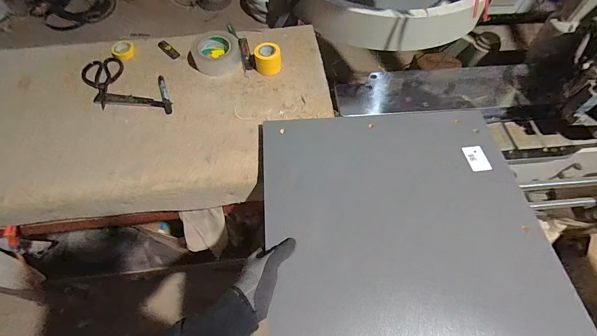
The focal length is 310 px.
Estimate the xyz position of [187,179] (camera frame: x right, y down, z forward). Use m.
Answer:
(-0.231, 0.025, 0.640)

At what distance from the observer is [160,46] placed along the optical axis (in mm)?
830

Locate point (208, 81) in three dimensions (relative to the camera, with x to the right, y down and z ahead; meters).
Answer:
(-0.229, -0.220, 0.783)

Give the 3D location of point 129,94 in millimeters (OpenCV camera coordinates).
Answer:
(-415, -179, 753)

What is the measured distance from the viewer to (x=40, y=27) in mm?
2127

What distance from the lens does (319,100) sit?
0.741 meters

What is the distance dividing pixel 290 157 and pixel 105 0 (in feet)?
7.842

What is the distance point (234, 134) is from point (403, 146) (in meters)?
0.379

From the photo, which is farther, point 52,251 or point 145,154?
point 52,251

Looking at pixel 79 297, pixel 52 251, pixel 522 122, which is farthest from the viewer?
pixel 79 297

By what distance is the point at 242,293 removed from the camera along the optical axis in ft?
1.479

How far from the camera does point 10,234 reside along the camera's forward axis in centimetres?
71.0

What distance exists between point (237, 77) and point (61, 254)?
106.0 centimetres

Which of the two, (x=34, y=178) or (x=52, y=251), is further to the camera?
(x=52, y=251)

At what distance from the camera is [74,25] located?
2.197 metres

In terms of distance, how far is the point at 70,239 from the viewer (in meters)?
1.194

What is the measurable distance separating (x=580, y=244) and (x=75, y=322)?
2.328 metres

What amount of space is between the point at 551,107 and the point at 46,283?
1791mm

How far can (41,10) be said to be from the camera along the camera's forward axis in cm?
213.5

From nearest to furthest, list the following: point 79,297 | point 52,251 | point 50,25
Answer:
1. point 52,251
2. point 79,297
3. point 50,25

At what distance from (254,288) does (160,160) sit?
36.1 centimetres

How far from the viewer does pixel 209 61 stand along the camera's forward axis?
812 millimetres
